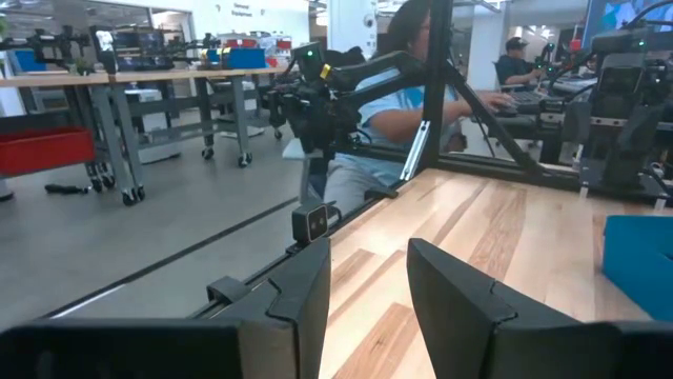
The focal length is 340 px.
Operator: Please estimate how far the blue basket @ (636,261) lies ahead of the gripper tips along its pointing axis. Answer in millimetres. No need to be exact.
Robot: 203 mm
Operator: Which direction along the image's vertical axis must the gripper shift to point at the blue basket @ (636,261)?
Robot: Down
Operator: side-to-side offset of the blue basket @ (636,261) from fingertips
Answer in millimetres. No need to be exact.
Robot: Right by 293 mm
